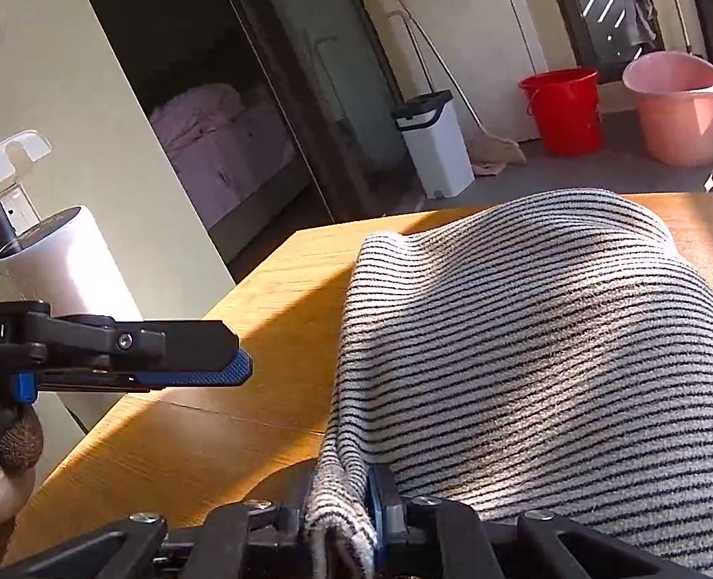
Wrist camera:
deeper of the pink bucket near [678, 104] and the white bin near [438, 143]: the white bin
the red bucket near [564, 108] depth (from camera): 6.0 feet
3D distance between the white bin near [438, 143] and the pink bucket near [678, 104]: 3.0 feet
